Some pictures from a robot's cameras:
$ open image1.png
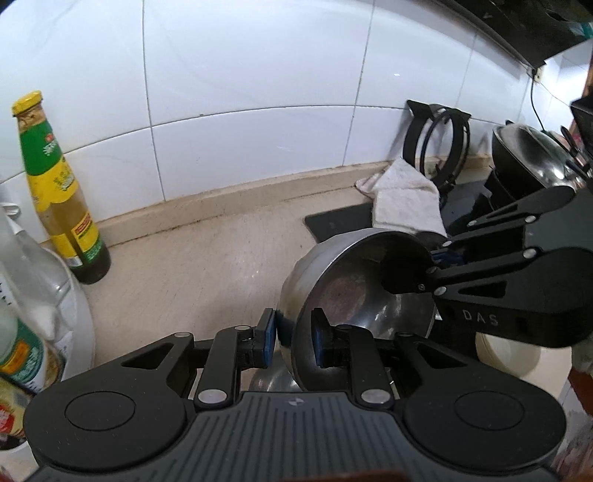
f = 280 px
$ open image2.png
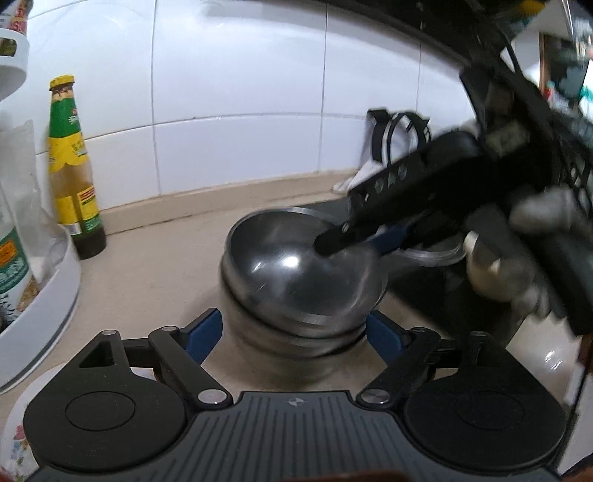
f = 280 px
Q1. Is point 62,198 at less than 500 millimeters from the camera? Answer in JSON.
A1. {"estimate": true}

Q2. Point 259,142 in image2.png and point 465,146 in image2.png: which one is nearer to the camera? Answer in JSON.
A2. {"estimate": "point 465,146 in image2.png"}

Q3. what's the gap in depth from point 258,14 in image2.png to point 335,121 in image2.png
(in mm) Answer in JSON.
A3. {"estimate_mm": 193}

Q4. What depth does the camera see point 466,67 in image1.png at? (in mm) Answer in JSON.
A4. {"estimate_mm": 450}

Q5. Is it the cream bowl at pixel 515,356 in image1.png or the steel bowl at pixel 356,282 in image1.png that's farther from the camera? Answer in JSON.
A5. {"estimate": "cream bowl"}

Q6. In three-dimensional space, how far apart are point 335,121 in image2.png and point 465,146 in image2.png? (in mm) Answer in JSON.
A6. {"estimate_mm": 489}

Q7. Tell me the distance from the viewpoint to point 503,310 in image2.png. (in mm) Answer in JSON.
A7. {"estimate_mm": 262}

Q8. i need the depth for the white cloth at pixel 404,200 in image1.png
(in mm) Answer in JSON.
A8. {"estimate_mm": 482}

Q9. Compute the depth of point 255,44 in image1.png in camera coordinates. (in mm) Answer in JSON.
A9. {"estimate_mm": 285}

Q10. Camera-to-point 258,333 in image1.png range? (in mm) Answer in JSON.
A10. {"estimate_mm": 110}

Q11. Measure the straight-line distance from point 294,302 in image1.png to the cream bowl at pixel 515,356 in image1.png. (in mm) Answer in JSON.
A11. {"estimate_mm": 316}

